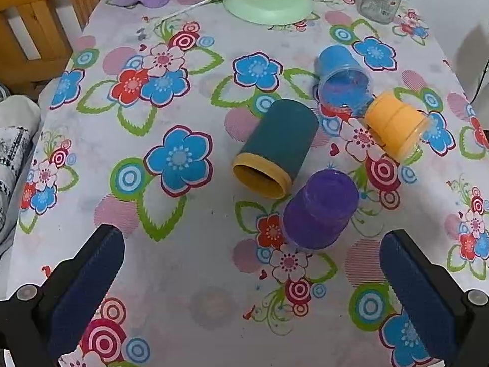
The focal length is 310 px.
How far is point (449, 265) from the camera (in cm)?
30.6
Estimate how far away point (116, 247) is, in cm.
10.2
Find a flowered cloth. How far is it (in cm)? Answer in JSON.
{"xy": [214, 308], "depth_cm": 28.0}
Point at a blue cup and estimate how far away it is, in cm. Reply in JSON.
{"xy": [343, 79], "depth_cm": 39.9}
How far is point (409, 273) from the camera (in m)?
0.084
